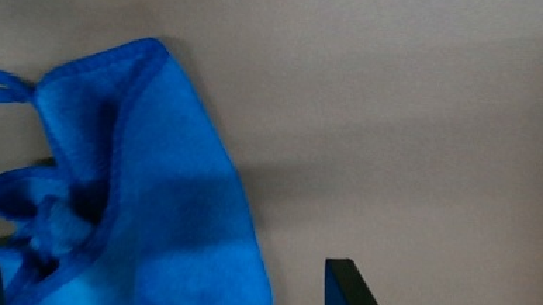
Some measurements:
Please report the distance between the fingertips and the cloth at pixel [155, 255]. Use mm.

47

